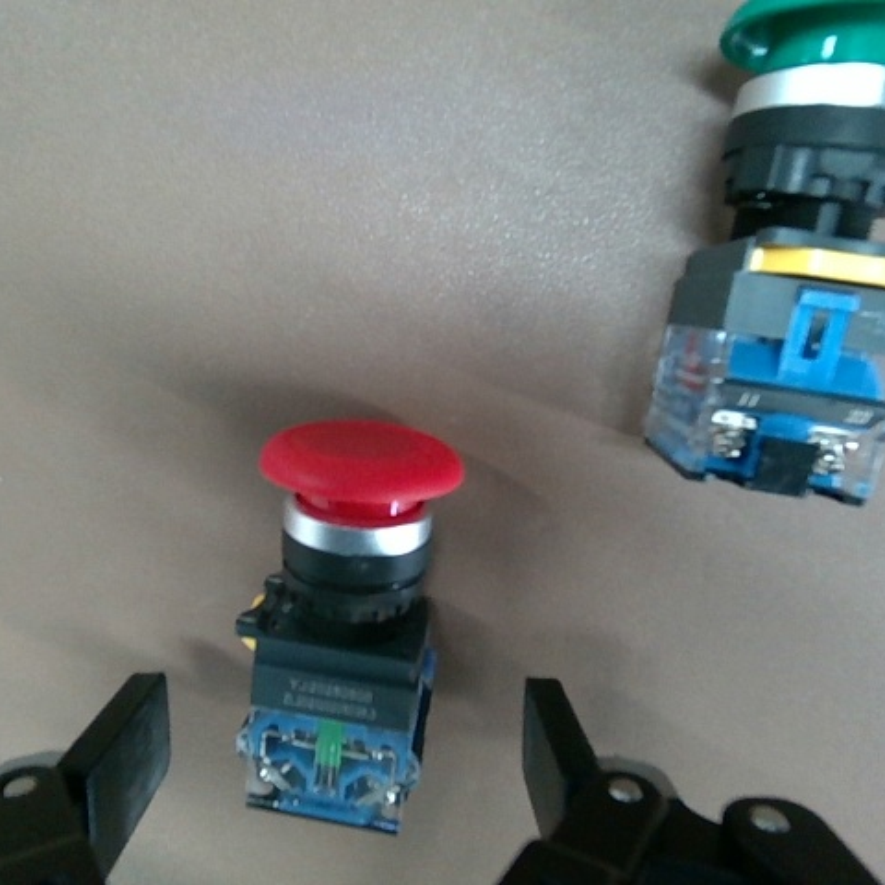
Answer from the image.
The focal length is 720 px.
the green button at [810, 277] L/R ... right
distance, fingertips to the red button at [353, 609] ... 42 mm
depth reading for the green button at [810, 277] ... 108 mm
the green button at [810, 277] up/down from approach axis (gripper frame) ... 91 mm up
